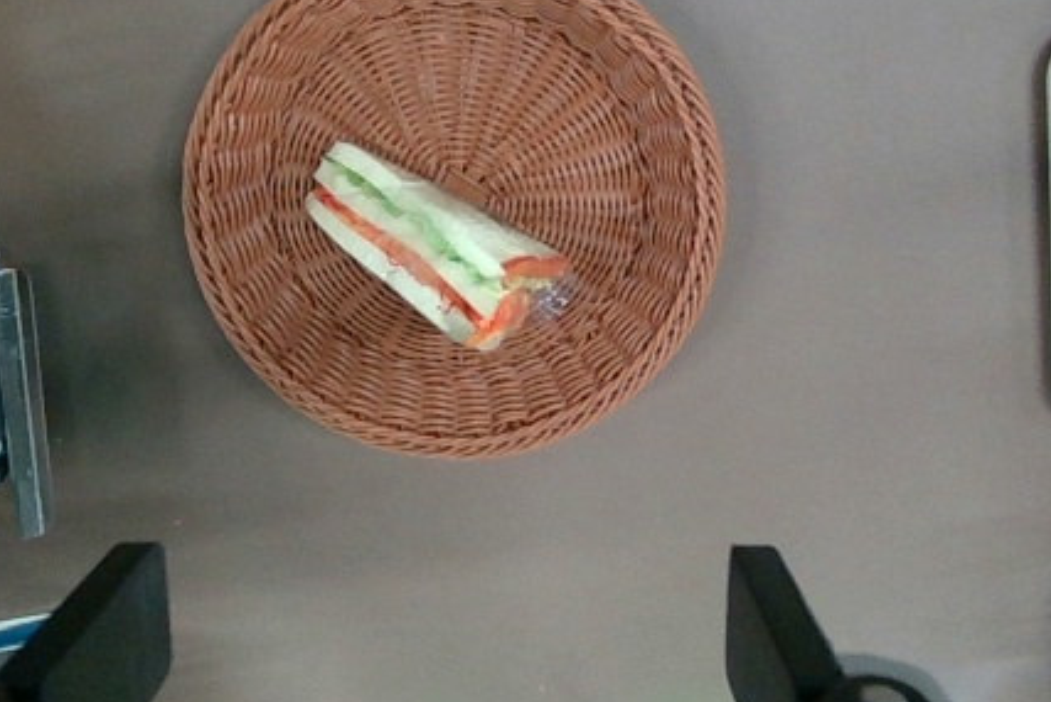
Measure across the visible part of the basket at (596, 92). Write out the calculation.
True size ~ 29.1 cm
Edge pixels: (183, 195), (724, 195)
Size in pixels = 724 - 183 = 541 px
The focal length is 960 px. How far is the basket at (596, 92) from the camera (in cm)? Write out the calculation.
Distance = focal length * true size / size in pixels = 960 * 29.1 / 541 = 51.6 cm
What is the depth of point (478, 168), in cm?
54.9
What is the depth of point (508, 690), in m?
0.68
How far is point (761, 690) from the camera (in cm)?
12.5
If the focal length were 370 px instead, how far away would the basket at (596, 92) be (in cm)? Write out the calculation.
Distance = focal length * true size / size in pixels = 370 * 29.1 / 541 = 19.9 cm
